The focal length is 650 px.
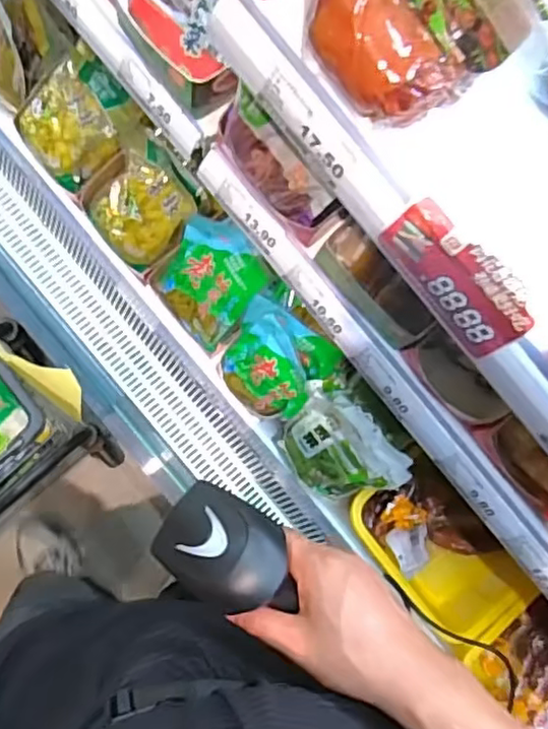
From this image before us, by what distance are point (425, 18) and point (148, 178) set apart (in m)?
0.58

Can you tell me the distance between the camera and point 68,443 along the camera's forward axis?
4.101 ft

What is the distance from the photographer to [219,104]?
692 millimetres

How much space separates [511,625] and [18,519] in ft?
3.17

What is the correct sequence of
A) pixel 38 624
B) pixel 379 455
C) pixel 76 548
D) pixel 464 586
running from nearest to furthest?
pixel 38 624 → pixel 379 455 → pixel 464 586 → pixel 76 548

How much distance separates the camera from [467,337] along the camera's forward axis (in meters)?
0.47

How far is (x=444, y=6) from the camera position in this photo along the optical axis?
0.43m

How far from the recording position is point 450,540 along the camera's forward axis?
40.67 inches

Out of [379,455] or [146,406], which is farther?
[146,406]

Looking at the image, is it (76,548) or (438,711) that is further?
(76,548)

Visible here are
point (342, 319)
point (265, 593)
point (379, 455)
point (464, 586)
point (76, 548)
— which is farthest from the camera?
point (76, 548)

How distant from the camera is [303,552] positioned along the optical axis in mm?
440

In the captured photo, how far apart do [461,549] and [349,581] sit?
685 millimetres

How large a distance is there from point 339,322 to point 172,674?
414 mm

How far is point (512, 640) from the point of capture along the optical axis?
1032 millimetres

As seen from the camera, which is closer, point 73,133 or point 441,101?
point 441,101

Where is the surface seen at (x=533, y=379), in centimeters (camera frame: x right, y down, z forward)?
(18.2, 1.1, 45.9)

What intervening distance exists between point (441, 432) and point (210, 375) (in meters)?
0.43

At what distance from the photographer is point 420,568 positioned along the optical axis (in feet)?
3.35

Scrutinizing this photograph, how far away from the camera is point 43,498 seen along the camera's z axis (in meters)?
1.38

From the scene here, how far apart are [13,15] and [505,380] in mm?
863

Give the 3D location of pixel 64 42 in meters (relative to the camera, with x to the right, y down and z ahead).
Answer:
(-0.287, -0.441, 0.913)

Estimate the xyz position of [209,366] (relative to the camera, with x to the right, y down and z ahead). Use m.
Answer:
(-0.101, 0.003, 1.028)
